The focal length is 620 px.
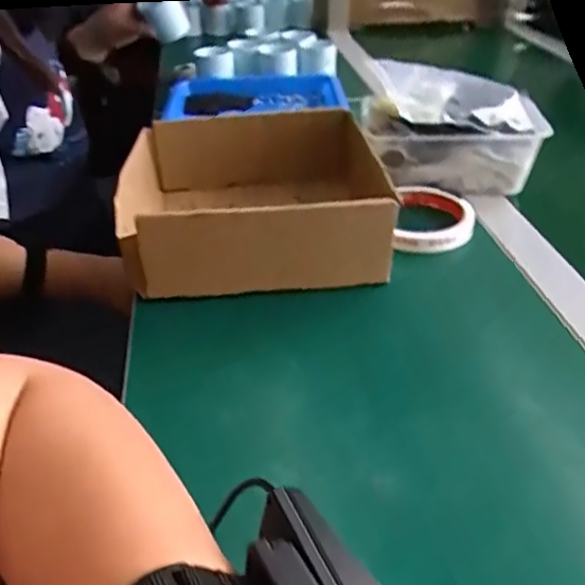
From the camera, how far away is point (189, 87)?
817 millimetres

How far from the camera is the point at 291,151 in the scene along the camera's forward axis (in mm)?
617

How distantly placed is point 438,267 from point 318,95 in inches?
14.55

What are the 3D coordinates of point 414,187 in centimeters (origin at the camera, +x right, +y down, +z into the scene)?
(11.4, -9.8, 57.8)

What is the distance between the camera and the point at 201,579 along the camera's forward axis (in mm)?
207

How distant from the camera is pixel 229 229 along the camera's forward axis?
1.463 ft

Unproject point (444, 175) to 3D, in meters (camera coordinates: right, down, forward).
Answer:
(0.143, -0.110, 0.585)

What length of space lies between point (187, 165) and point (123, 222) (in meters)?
0.12

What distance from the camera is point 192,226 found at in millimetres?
431

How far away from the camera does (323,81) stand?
32.09 inches

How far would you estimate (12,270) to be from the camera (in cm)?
68.8

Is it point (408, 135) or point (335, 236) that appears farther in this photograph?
point (408, 135)

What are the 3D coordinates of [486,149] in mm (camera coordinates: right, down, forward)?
(176, -129, 563)

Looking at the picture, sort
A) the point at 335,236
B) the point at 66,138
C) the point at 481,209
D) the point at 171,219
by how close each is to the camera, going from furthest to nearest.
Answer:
the point at 66,138 > the point at 481,209 > the point at 335,236 > the point at 171,219

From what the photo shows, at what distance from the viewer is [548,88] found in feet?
4.37

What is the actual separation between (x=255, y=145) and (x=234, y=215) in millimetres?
190

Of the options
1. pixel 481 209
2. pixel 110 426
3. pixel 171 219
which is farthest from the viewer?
pixel 481 209

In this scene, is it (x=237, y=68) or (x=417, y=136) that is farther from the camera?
(x=237, y=68)

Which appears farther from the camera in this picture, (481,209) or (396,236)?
(481,209)

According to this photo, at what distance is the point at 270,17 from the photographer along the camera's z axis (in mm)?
1126

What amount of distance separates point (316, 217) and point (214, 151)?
0.607 ft

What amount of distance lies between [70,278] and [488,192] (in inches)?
18.21

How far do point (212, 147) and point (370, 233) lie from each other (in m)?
0.21
